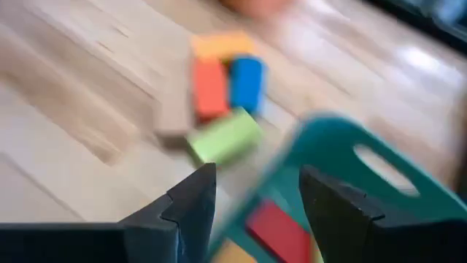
- Would the teal plastic tray seen at (328, 136) need to be moved right to sit directly in line with the unmoving gripper?
a: No b: Yes
- a: No
- On which side of the gripper does the orange block seen at (209, 74) appear in the picture, right or left?
a: right b: left
- b: left
- Which way do you shift the gripper sideways to widen the gap between it and the red block seen at (274, 229)?
a: left b: right
- a: left
- In the image, which vertical direction moves the gripper away from the orange block seen at (209, 74)?
a: down b: up
- a: down
- To put the orange block seen at (209, 74) at the teal plastic tray seen at (328, 136), which way in the frame must it move? Select up or down.
a: up b: down
- b: down
- with the red block seen at (274, 229) as reference, is the orange block seen at (209, 74) up or down in the image
a: down b: up
- b: up
- Is 10 cm of forward travel too little to carry the fingertips to the point where they line up with the orange block seen at (209, 74)?
a: No b: Yes
- b: Yes
